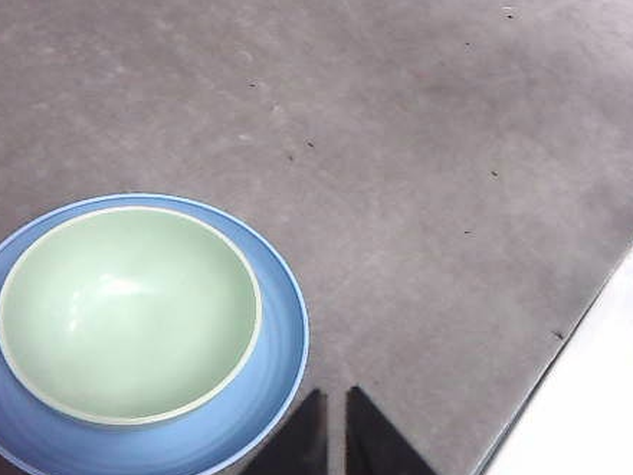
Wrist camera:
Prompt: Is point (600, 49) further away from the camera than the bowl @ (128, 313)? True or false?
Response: true

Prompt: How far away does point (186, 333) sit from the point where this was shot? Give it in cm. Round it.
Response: 39

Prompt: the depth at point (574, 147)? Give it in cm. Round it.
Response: 61

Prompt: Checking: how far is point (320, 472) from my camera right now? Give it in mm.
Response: 102

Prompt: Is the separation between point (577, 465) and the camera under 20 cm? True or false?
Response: false

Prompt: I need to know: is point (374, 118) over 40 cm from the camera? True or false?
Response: true

